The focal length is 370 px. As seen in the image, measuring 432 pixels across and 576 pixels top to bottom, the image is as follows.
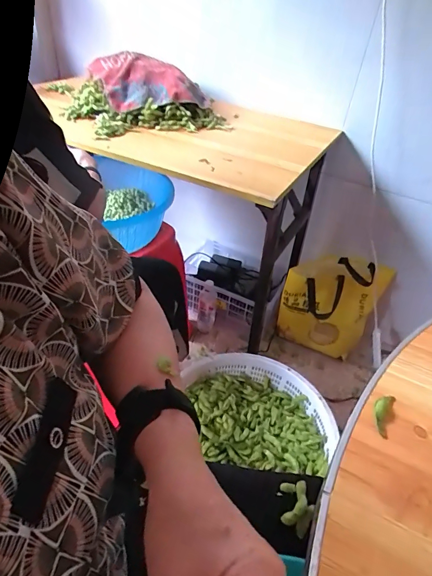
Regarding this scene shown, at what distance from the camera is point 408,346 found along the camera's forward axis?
0.450 m

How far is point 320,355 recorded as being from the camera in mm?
1397

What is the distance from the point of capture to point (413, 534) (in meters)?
0.294

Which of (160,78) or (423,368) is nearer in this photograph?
(423,368)

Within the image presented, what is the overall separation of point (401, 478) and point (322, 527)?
0.089 metres

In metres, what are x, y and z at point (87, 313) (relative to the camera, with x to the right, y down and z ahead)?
(-0.095, 0.019, 0.274)

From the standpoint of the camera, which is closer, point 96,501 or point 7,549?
point 7,549

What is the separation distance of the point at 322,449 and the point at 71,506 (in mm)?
783

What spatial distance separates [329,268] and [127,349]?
3.518 feet

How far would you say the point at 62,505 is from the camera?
21.6cm

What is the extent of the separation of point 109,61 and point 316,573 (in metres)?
1.151

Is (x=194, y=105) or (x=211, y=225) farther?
(x=211, y=225)

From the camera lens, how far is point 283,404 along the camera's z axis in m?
0.991

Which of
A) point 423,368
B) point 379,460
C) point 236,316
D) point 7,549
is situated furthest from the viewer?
point 236,316

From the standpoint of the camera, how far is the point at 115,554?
0.303m

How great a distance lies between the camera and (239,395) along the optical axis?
989 mm

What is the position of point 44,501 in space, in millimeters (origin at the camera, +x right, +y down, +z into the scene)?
(-97, 120, 208)

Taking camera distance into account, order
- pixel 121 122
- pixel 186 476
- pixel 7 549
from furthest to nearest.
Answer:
pixel 121 122
pixel 186 476
pixel 7 549

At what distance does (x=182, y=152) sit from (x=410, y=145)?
1.019 metres

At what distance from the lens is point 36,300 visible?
0.741 feet

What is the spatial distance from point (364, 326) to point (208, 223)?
28.83 inches

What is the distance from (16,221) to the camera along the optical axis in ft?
0.679

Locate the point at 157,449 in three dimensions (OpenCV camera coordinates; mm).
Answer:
(-38, 106, 242)
